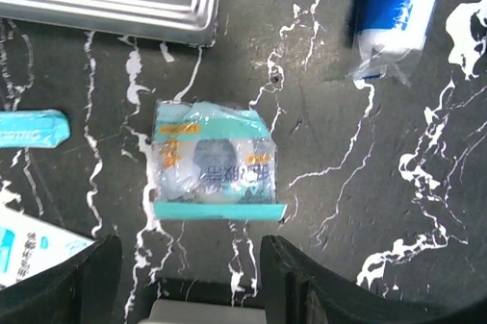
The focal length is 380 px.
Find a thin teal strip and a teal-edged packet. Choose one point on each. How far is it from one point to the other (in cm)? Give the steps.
Thin teal strip: pixel (3, 131), depth ≈ 22.2 cm
Teal-edged packet: pixel (214, 170), depth ≈ 21.8 cm
Difference in the image plane ≈ 12.7 cm
Depth difference = 22.2 - 21.8 = 0.4 cm
Distance = √(difference in the image plane² + depth difference²) = √(12.7² + 0.4²) = 12.7 cm
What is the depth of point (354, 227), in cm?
24.3
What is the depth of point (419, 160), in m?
0.227
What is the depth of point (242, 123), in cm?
20.7
